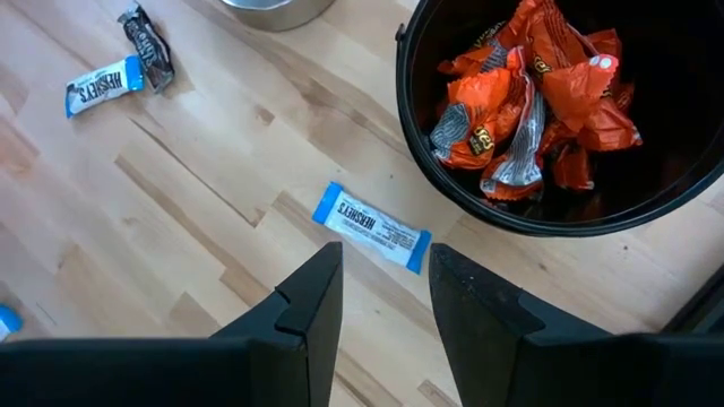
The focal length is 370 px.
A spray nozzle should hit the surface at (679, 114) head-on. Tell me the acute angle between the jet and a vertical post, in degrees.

81

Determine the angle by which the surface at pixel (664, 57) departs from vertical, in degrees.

10

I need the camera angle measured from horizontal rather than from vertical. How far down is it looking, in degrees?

78

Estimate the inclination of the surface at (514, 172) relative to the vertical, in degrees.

59

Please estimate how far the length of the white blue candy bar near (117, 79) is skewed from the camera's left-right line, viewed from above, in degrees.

15

